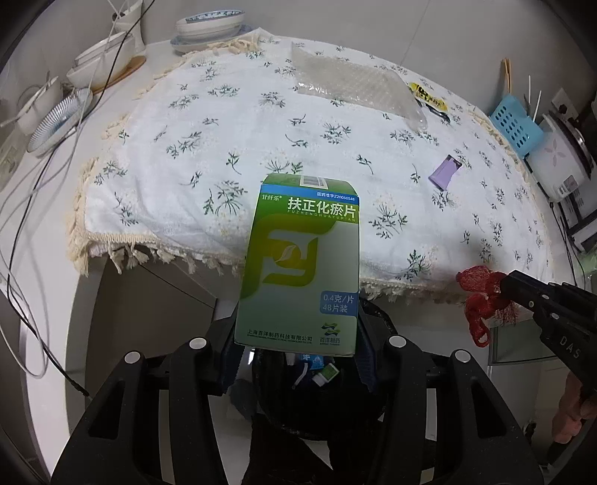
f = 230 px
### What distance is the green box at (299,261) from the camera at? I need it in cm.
9.2 centimeters.

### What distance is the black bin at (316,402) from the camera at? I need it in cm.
42.1 centimeters.

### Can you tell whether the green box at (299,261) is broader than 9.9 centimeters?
No.

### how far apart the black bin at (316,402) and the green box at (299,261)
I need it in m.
0.476 meters.

